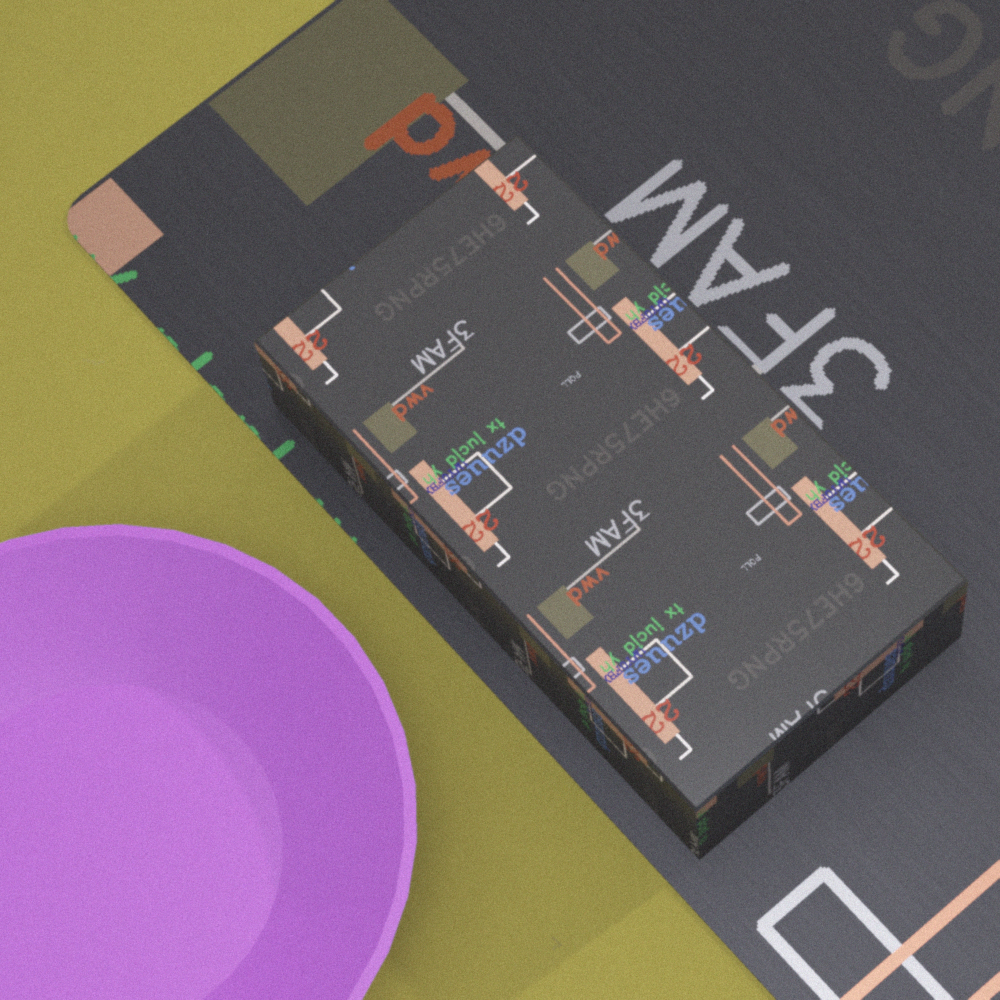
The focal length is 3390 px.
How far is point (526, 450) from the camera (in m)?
0.834
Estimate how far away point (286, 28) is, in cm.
93.4
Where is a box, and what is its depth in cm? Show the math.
Pixel: (613, 493)
Endpoints: (384, 239), (846, 734)
Apparent size = √((846 - 384)² + (734 - 239)²) = 677 px
Physical size ≈ 17.1 cm
Depth = focal length · physical size / apparent size = 3390 · 17.1 / 677 = 85.6 cm
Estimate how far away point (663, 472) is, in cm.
82.9
